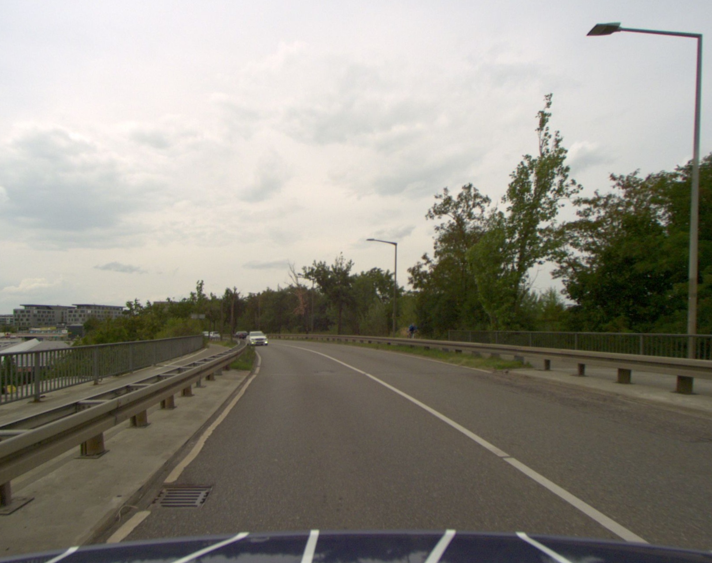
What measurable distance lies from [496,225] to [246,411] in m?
16.4

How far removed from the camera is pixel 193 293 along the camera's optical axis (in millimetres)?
65731

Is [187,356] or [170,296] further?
[170,296]

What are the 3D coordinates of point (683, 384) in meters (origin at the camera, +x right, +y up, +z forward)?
(5.74, -1.86, 7.57)

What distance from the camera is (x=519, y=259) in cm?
1981

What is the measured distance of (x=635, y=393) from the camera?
8.13m

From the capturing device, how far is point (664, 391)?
26.7 feet

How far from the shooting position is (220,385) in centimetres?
1050

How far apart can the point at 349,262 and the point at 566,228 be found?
20.2 metres

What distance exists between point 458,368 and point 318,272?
96.8 feet

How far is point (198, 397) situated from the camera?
8.50 meters

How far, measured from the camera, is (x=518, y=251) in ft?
64.3

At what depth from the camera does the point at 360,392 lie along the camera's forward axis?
895cm

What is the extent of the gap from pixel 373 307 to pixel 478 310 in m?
24.8

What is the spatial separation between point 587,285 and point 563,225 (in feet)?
21.9

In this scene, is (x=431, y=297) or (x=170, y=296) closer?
(x=431, y=297)

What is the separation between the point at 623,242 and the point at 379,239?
19.7 meters

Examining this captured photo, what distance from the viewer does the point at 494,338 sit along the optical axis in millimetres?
20190

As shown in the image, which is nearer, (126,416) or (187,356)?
(126,416)

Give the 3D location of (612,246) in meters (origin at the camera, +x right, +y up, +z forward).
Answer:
(10.80, 1.37, 18.70)

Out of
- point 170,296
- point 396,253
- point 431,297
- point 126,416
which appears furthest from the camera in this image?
point 170,296

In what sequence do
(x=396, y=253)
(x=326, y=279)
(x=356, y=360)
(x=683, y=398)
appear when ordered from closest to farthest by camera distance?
(x=683, y=398) → (x=356, y=360) → (x=396, y=253) → (x=326, y=279)

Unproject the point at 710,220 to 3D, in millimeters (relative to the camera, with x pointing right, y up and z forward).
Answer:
(13055, 2133, 16812)
